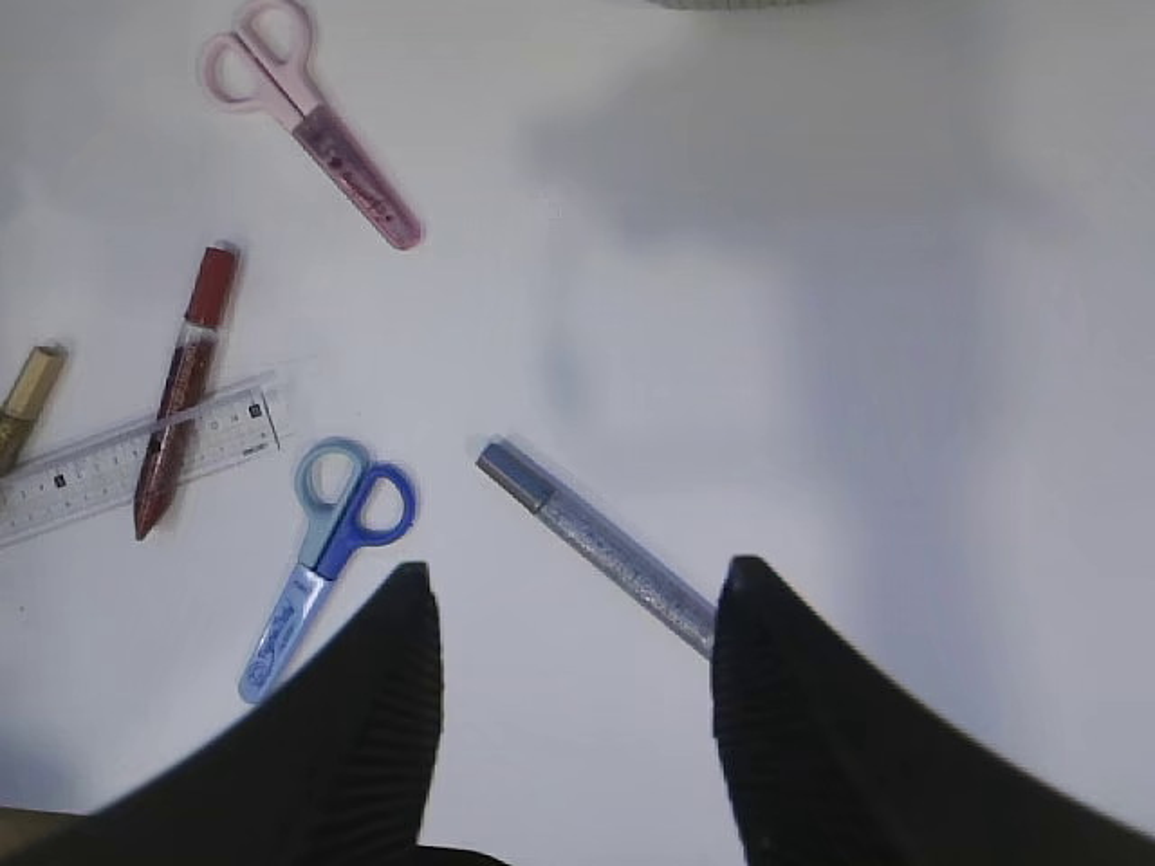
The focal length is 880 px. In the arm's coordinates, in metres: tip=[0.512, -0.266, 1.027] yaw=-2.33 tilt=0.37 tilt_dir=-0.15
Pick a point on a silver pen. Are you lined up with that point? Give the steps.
Silver pen: pixel (619, 558)
Spot straight below the gripper: (690, 393)
Offset right in the image ≈ -0.026 m
Offset up in the image ≈ -0.064 m
Image right, in the arm's axes = (cos(yaw), sin(yaw)) = (cos(-2.33), sin(-2.33)) = (-0.688, -0.725)
Image up, in the arm's axes = (-sin(yaw), cos(yaw)) = (0.725, -0.688)
Move = offset right * image right + offset up * image up = -0.026 * (-0.688, -0.725) + (-0.064) * (0.725, -0.688) = (-0.029, 0.063) m
Goal = tip + move = (0.512, -0.266) + (-0.029, 0.063) = (0.483, -0.203) m
Length of the move = sqrt((-0.029)^2 + 0.063^2) = 0.069 m
Lined up (within 0.02 m)? 0.069 >= 0.02, so no
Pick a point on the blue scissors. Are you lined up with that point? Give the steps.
Blue scissors: pixel (338, 531)
Spot straight below the gripper: (690, 393)
Offset right in the image ≈ -0.147 m
Offset up in the image ≈ -0.061 m
Image right, in the arm's axes = (cos(yaw), sin(yaw)) = (cos(-2.33), sin(-2.33)) = (-0.688, -0.725)
Image up, in the arm's axes = (-sin(yaw), cos(yaw)) = (0.725, -0.688)
Move = offset right * image right + offset up * image up = -0.147 * (-0.688, -0.725) + (-0.061) * (0.725, -0.688) = (0.057, 0.149) m
Goal = tip + move = (0.512, -0.266) + (0.057, 0.149) = (0.569, -0.117) m
Length of the move = sqrt(0.057^2 + 0.149^2) = 0.160 m
Lined up (within 0.02 m)? 0.160 >= 0.02, so no
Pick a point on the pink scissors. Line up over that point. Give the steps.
Pink scissors: pixel (286, 94)
Spot straight below the gripper: (690, 393)
Offset right in the image ≈ -0.171 m
Offset up in the image ≈ 0.122 m
Image right, in the arm's axes = (cos(yaw), sin(yaw)) = (cos(-2.33), sin(-2.33)) = (-0.688, -0.725)
Image up, in the arm's axes = (-sin(yaw), cos(yaw)) = (0.725, -0.688)
Move = offset right * image right + offset up * image up = -0.171 * (-0.688, -0.725) + 0.122 * (0.725, -0.688) = (0.206, 0.040) m
Goal = tip + move = (0.512, -0.266) + (0.206, 0.040) = (0.718, -0.226) m
Length of the move = sqrt(0.206^2 + 0.040^2) = 0.210 m
Lined up already (within 0.02 m)? 0.210 >= 0.02, so no
